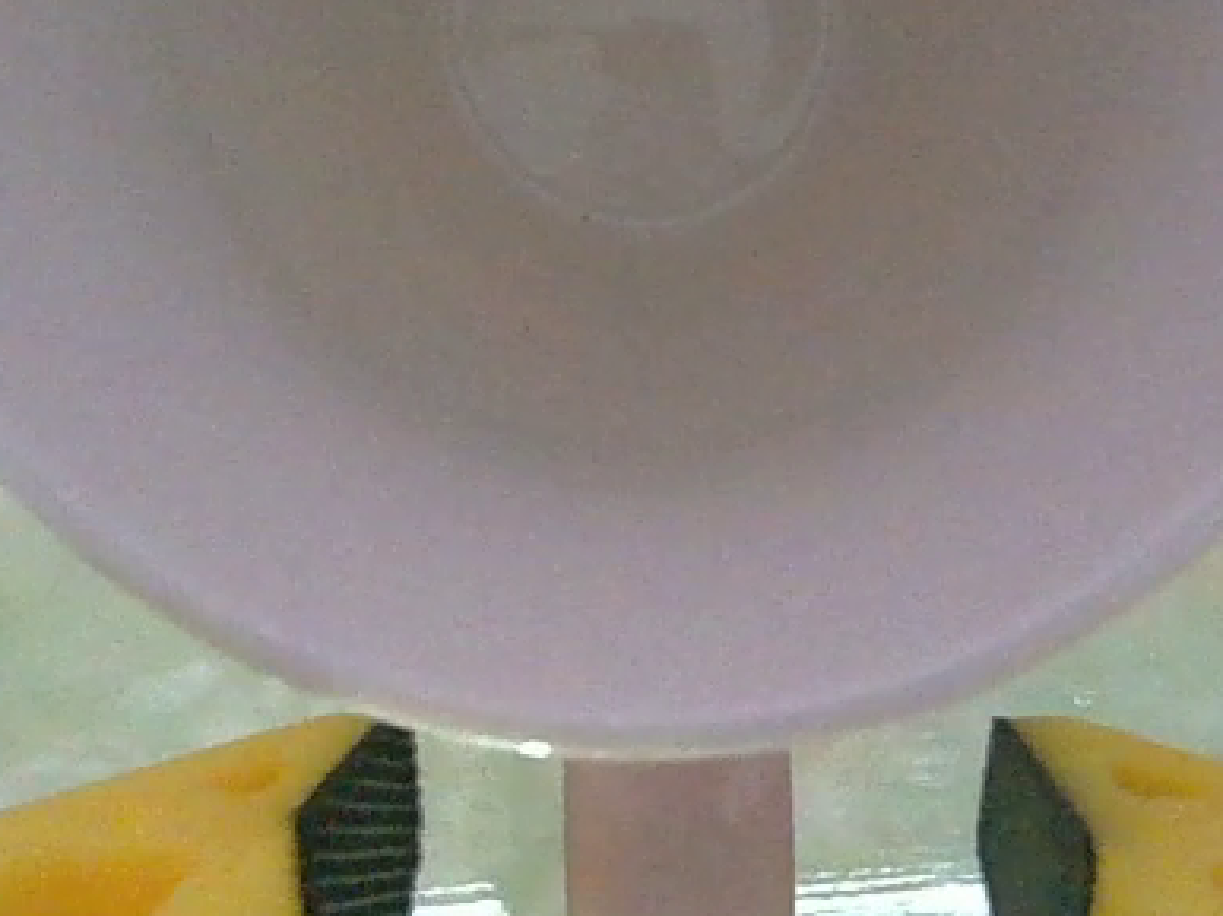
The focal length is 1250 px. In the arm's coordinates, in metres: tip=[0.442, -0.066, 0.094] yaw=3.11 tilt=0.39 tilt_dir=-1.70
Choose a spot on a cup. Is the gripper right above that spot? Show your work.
Cup: pixel (635, 144)
Spot straight below the gripper: (677, 456)
Error right in the picture ~ -0.006 m
Error up in the picture ~ 0.042 m
Picture right, in the arm's axes = (cos(yaw), sin(yaw)) = (cos(3.11), sin(3.11)) = (-1.000, 0.032)
Picture up, in the arm's axes = (-sin(yaw), cos(yaw)) = (-0.032, -1.000)
Move = error right * picture right + error up * picture up = -0.006 * (-1.000, 0.032) + 0.042 * (-0.032, -1.000) = (0.005, -0.042) m
Target = tip + move = (0.442, -0.066) + (0.005, -0.042) = (0.447, -0.108) m
Length of the move = sqrt(0.005**2 + (-0.042)**2) = 0.042 m
Lined up (within 0.02 m)? 0.042 >= 0.02, so no
